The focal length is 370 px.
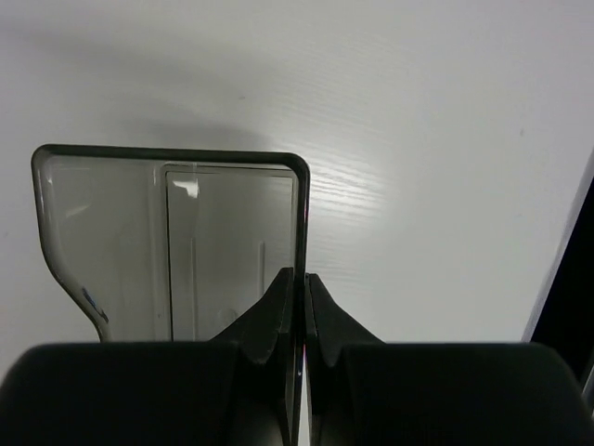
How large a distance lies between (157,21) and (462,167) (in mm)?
238

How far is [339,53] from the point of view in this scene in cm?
24.8

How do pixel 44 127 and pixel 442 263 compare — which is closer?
pixel 44 127

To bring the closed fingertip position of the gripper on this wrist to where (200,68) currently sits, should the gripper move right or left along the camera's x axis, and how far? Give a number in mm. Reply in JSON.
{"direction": "left", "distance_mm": 64}

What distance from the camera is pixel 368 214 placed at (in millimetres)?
279

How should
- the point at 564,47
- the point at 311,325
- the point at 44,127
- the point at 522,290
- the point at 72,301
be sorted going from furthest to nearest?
the point at 522,290 > the point at 564,47 > the point at 72,301 > the point at 44,127 > the point at 311,325

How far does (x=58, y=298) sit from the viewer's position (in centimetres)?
25.0

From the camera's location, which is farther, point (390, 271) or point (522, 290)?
point (522, 290)

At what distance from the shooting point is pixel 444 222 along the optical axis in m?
0.292

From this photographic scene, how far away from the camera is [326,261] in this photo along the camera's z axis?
0.281m

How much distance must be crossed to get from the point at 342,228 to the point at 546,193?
18.0 cm

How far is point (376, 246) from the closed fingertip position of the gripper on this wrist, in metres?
0.149

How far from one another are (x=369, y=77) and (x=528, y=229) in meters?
0.189

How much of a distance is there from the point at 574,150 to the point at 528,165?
4.5 centimetres

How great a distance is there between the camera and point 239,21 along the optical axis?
0.232 m

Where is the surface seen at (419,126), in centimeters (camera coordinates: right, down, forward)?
(8.6, -7.5, 27.1)

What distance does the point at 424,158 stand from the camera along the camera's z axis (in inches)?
10.90

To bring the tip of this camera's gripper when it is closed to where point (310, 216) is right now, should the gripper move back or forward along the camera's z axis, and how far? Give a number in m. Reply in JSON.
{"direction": "forward", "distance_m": 0.122}

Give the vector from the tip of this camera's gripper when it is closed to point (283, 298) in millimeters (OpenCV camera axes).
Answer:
(-3, 0, -40)

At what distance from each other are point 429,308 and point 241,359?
297 mm

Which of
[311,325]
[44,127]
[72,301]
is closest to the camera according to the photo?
[311,325]

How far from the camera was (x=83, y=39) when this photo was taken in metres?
0.219

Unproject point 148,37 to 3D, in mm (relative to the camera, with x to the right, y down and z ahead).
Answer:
(-96, -118, 225)

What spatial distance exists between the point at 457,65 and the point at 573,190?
0.504ft

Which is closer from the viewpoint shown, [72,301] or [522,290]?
[72,301]

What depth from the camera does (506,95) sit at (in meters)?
0.278

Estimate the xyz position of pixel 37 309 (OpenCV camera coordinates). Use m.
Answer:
(-0.183, 0.057, 0.249)
